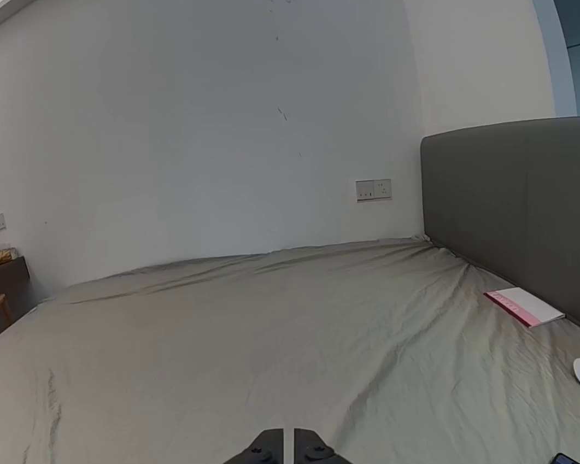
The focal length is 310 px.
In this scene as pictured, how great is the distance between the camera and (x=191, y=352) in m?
0.667

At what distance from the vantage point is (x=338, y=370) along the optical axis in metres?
0.541

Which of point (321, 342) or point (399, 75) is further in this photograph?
point (399, 75)

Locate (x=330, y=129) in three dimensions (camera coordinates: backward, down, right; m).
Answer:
(-1.419, -0.485, 0.188)

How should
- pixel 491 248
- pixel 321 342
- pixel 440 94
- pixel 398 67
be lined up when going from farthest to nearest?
pixel 398 67 > pixel 440 94 > pixel 491 248 > pixel 321 342

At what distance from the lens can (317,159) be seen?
1441 millimetres

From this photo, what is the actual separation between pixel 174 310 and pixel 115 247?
2.548ft

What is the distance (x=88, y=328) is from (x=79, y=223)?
80.1cm

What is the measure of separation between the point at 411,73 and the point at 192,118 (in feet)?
3.516

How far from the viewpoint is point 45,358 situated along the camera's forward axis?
0.678 meters

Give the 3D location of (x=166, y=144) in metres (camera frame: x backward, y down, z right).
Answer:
(-1.388, -0.439, -0.576)

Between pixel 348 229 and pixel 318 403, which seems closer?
pixel 318 403

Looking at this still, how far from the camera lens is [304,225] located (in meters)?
1.490

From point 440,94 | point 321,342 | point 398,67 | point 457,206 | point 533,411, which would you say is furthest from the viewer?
point 398,67

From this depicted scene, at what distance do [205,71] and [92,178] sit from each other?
0.766 m

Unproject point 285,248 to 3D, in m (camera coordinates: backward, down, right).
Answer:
(-1.503, 0.078, -0.024)

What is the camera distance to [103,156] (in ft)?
4.499

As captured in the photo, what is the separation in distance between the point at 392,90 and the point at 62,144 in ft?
5.505

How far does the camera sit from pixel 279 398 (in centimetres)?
48.1

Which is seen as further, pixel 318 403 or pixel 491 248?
pixel 491 248

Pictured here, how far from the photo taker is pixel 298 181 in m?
1.454

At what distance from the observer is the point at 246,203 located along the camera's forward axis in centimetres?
145.8

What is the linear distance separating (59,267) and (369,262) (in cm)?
163.4
